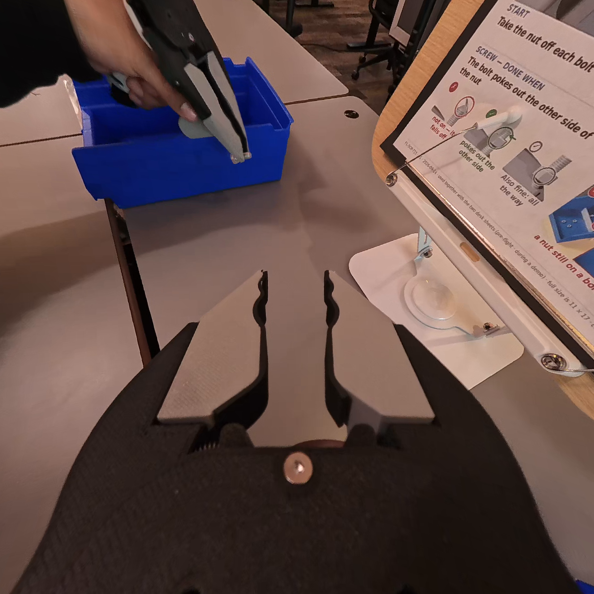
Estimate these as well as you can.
Q: Is the blue bin near 180,173 more distant from the camera than 150 millimeters? Yes or no?
A: Yes
Q: Work out how far the tilted instruction sheet near 514,128 is from the camera's viewpoint.
A: 180 millimeters
Q: Which is farther from the spot the photo was taken from, the spot at pixel 36,78 or the spot at pixel 412,345?
A: The spot at pixel 36,78
Q: Is the bolt near 241,157 less than 200 millimeters from the camera? Yes or no?
A: No
Q: Find the depth of the spot at pixel 370,550.
A: 40 millimeters
Q: please estimate depth for the spot at pixel 7,514
A: 213 millimeters
Q: Depth reading at the spot at pixel 122,424?
A: 61 millimeters
